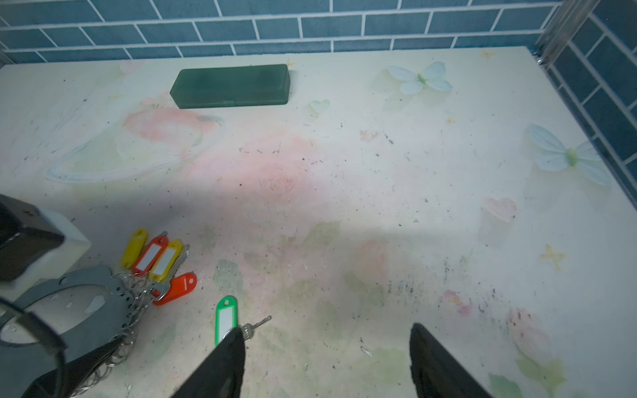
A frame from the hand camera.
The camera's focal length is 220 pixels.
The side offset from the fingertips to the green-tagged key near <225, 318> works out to ten centimetres left.
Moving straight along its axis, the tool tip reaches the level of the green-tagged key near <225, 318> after ten centimetres.
